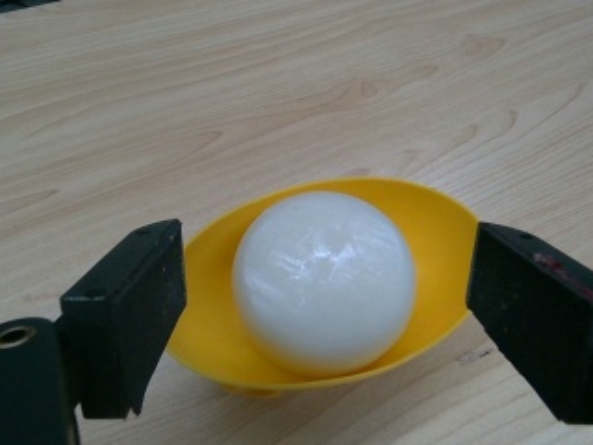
From the viewpoint of this photo, the yellow bowl near (436, 230) is 17.1 cm away.
The z-distance from the camera to the white ball near (323, 280) is 13.5 cm.
Measured from the camera, the spot at pixel (571, 199) is 23.7 cm away.
